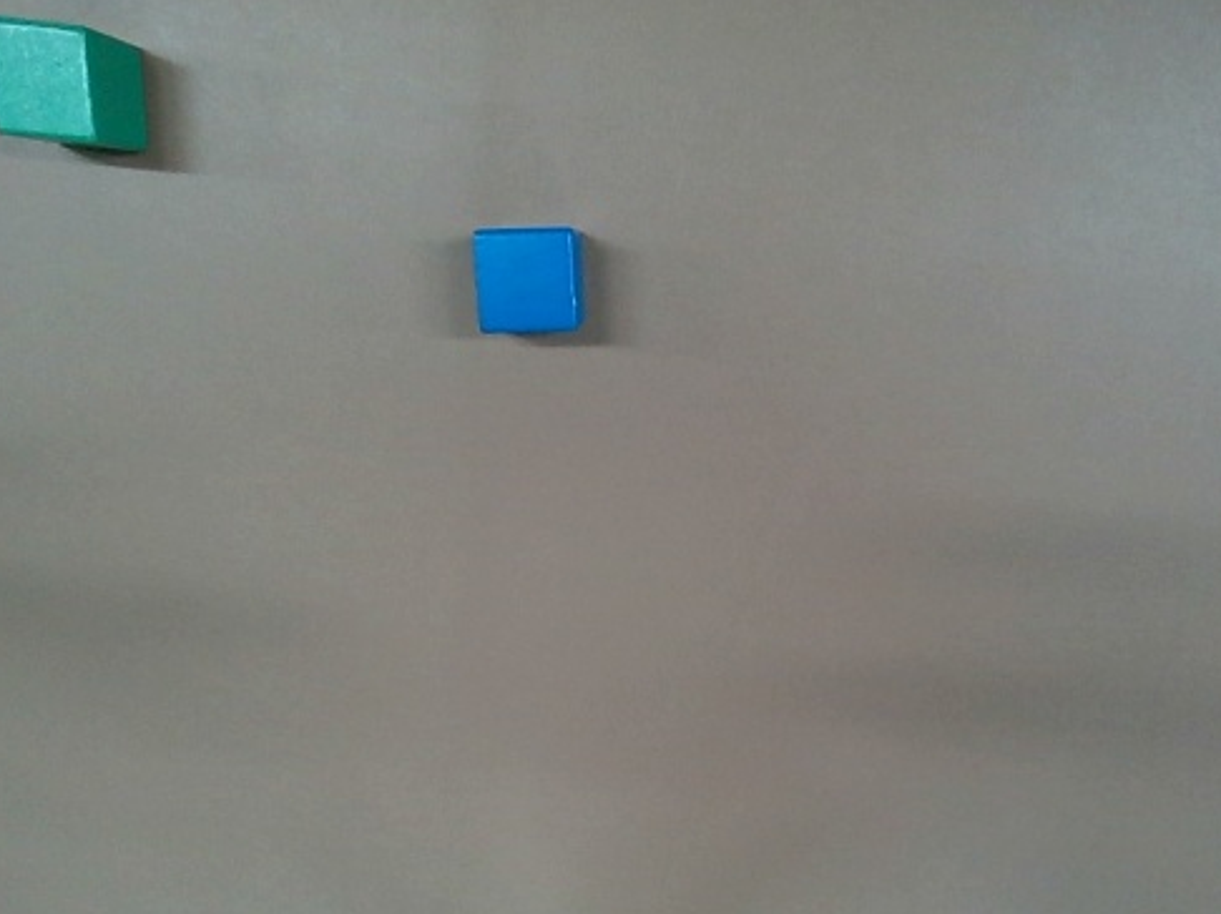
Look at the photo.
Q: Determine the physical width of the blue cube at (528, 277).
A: 2.2 inches
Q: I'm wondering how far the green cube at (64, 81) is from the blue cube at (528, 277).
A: 9.2 inches
